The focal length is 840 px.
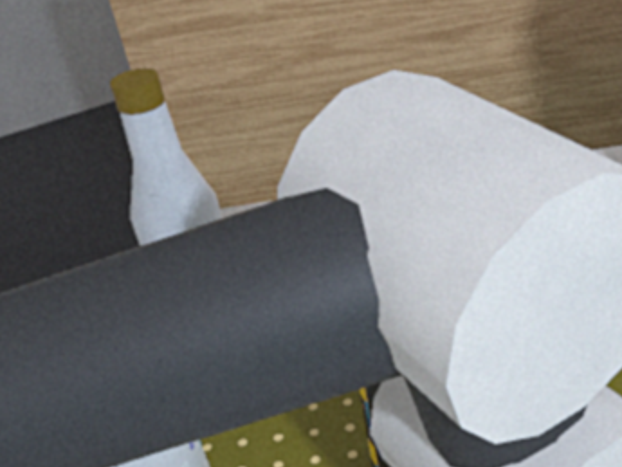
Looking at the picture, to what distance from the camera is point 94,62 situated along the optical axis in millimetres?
2754

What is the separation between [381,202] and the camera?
0.246 metres

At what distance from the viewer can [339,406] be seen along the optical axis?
59.8cm

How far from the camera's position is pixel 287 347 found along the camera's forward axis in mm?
249

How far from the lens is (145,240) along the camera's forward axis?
58.2cm

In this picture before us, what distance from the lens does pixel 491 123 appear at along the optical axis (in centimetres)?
25.0
